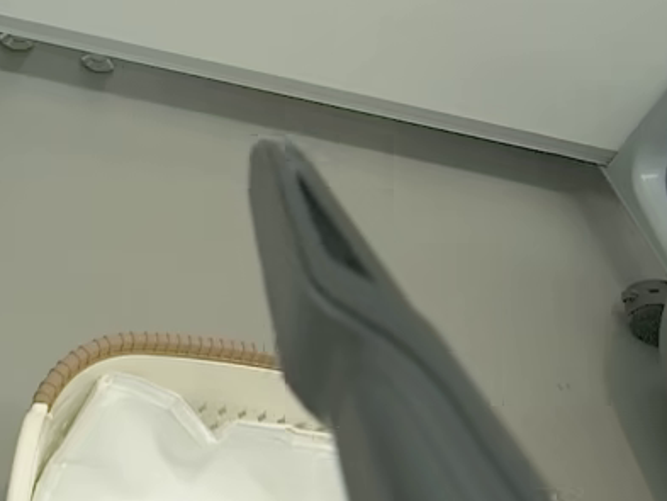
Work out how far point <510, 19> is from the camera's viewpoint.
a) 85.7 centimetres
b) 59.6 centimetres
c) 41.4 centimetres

a

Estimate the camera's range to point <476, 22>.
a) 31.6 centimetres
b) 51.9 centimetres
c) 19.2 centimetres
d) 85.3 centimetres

d

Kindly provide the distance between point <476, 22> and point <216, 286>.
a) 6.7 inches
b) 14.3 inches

b

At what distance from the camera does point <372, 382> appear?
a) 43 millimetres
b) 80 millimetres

b

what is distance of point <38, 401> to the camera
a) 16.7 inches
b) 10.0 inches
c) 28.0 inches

a

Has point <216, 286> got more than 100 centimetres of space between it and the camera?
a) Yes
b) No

b

